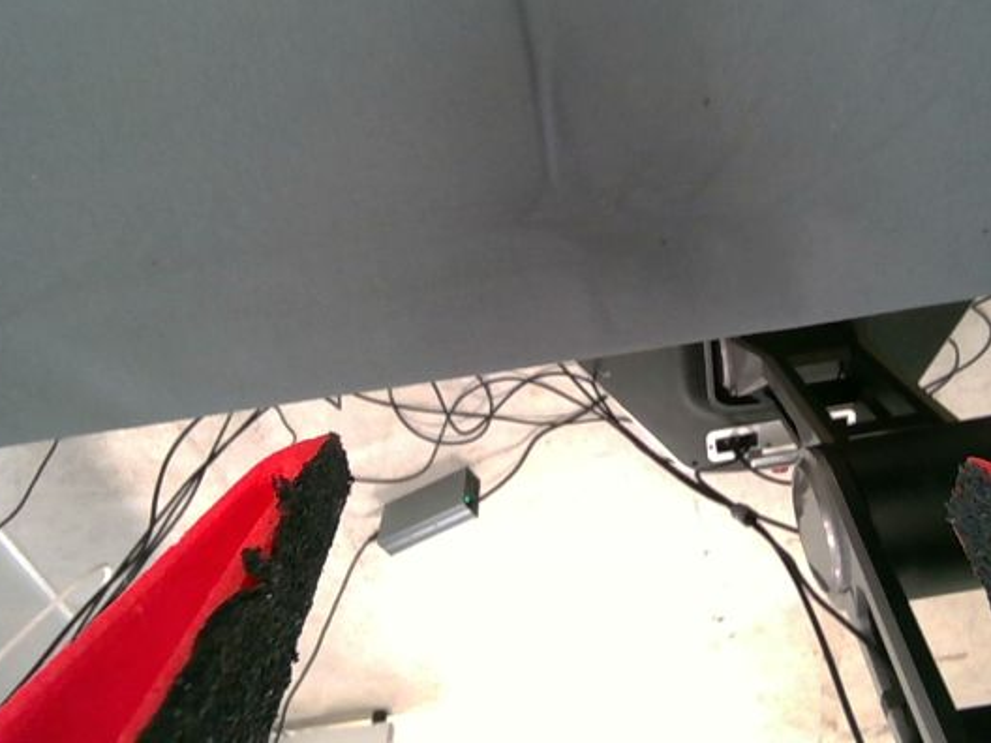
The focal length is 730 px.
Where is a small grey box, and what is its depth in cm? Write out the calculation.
Pixel: (428, 511)
Edge pixels: (378, 534), (479, 486)
Apparent size = √((479 − 378)² + (534 − 486)²) = 112 px
True size ≈ 22.4 cm
Distance from the camera = focal length × true size / apparent size = 730 × 22.4 / 112 = 146.0 cm
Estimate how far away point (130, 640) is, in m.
0.063
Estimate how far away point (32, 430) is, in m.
0.249
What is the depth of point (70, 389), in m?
0.241
